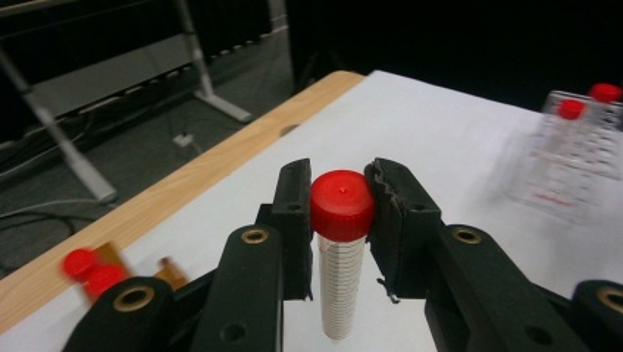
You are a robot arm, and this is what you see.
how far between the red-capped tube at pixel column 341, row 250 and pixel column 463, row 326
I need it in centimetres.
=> Approximately 3.7 cm
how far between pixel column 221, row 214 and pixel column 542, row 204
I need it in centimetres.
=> Approximately 38.5 cm
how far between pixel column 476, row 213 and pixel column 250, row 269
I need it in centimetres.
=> Approximately 37.8 cm
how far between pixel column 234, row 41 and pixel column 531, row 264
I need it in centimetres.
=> Approximately 244.8 cm
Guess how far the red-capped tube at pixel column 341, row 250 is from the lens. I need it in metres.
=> Approximately 0.093 m
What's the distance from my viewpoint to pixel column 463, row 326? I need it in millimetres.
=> Approximately 65 mm
